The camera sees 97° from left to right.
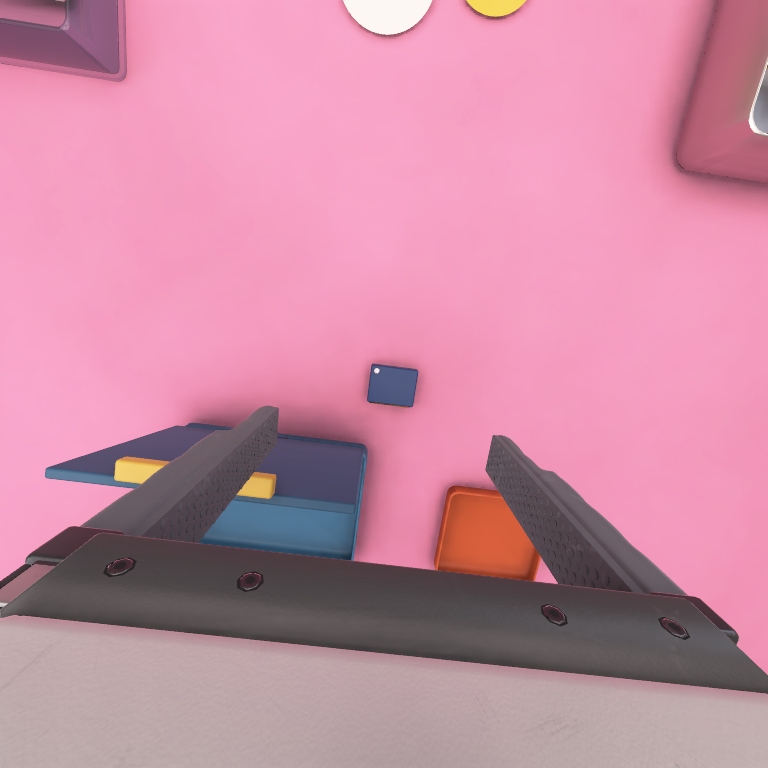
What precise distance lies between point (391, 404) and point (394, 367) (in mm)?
43

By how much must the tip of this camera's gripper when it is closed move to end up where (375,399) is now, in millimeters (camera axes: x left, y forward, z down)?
(10, 182, -16)

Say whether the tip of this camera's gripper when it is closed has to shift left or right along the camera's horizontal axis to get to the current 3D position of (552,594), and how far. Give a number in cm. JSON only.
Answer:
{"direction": "right", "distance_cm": 3.5}

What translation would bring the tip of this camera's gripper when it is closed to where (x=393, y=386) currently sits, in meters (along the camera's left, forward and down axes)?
(-0.011, 0.179, -0.031)

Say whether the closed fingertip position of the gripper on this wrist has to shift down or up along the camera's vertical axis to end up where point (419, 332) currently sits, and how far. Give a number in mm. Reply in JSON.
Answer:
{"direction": "up", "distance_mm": 93}

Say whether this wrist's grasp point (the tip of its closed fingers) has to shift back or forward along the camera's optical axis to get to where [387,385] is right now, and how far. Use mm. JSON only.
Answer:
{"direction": "forward", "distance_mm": 178}

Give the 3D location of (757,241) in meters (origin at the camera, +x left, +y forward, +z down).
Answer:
(-0.405, 0.366, -0.154)

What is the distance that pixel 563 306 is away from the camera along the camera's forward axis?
1.245 feet

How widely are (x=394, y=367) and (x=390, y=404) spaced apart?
0.043 metres

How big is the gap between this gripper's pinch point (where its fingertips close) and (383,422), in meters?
0.203

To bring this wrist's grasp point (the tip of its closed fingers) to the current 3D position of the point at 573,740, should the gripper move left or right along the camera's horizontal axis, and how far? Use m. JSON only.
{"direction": "right", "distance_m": 0.025}

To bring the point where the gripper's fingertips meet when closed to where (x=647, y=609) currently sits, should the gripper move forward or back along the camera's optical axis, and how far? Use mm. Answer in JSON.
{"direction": "back", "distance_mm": 136}

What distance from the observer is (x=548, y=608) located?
6.6 cm

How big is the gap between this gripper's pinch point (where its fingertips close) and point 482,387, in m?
0.228

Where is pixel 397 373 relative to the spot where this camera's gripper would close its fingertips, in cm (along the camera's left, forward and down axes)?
(-1.5, 17.5, -4.6)

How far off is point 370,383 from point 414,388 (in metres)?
0.050

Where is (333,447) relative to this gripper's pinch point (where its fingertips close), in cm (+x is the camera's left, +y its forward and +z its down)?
(5.5, 16.2, 3.5)

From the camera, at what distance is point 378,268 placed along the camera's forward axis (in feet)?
1.214

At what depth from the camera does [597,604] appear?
0.069m

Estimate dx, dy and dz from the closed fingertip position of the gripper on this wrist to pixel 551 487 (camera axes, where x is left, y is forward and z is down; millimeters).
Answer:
(-71, -63, 10)
